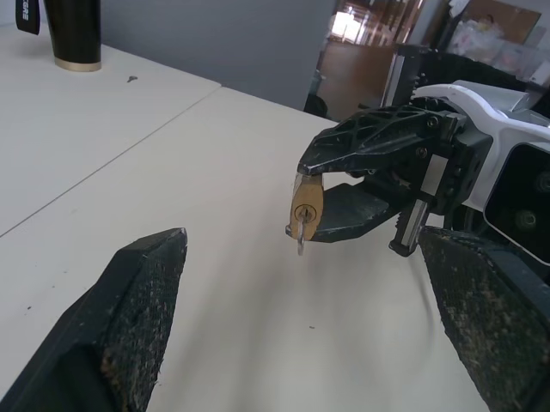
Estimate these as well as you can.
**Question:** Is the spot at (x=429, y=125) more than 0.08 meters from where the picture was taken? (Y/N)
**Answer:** Y

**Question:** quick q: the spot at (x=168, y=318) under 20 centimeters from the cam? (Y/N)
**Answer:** Y

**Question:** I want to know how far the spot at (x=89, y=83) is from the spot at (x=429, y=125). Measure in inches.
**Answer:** They're about 19.5 inches apart.

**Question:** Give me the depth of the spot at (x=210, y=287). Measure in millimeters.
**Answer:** It's roughly 249 millimeters from the lens.

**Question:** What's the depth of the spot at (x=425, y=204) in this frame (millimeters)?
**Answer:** 153 millimeters.

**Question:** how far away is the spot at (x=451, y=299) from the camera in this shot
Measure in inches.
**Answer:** Its depth is about 3.3 inches.

